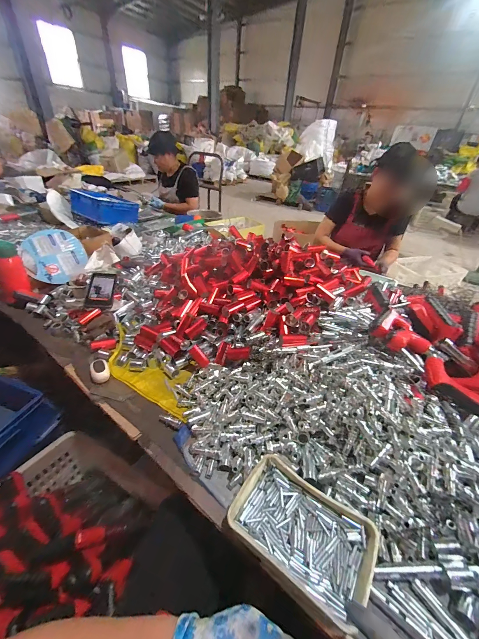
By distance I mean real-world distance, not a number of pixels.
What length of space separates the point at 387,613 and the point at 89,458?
36.51 inches

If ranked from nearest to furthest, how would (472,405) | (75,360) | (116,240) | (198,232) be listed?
(472,405) → (75,360) → (116,240) → (198,232)

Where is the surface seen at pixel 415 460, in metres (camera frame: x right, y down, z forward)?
(0.300, 0.239, 0.449)

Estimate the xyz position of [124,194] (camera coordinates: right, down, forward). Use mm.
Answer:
(-1073, -1165, 2460)

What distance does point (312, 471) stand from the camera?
473 millimetres

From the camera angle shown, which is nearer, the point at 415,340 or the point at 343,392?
the point at 343,392

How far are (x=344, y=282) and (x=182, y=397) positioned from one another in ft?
1.90

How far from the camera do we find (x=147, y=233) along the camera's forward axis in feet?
4.76

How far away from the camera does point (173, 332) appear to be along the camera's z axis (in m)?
0.75

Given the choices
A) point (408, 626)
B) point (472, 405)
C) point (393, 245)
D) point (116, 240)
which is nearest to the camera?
point (408, 626)

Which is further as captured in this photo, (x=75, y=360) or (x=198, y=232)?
(x=198, y=232)

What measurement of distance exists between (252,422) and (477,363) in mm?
541

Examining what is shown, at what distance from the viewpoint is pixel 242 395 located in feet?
1.87

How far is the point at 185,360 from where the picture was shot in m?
0.70

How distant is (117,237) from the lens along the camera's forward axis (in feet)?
3.62

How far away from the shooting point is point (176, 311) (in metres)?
0.78

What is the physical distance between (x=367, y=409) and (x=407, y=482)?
12.6 cm

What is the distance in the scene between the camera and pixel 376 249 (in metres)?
1.51

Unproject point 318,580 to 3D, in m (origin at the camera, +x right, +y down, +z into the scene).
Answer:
(0.112, 0.370, 0.374)

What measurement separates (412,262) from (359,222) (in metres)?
1.31

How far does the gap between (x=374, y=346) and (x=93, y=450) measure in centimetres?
98.2

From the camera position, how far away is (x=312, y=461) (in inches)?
19.14

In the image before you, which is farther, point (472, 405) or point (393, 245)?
point (393, 245)
